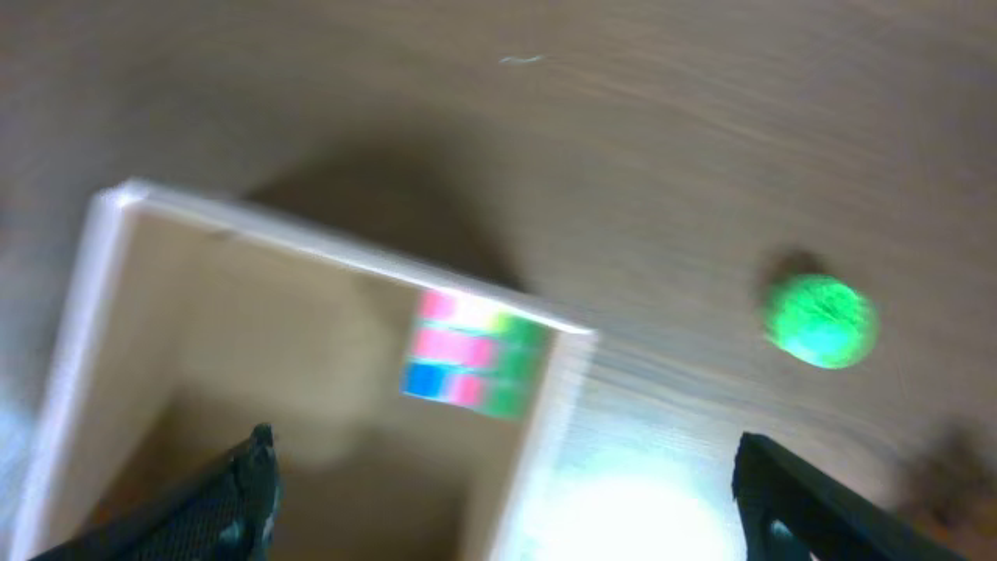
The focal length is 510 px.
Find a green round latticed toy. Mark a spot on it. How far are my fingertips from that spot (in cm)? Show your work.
Where the fingertips would meet: pixel (492, 464), depth ≈ 9.5 cm
Green round latticed toy: pixel (821, 326), depth ≈ 30.7 cm
Ahead = object depth - fingertip depth = 30.7 - 9.5 = 21.2 cm
Right of the fingertips ≈ 20.0 cm
Down from the fingertips ≈ -0.6 cm
Straight-line distance = √(ahead² + right² + down²) = √(21.2² + 20.0² + (-0.6)²) = 29.2 cm
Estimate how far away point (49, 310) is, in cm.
27.9
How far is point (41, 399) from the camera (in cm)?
28.3
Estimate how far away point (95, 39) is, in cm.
27.0
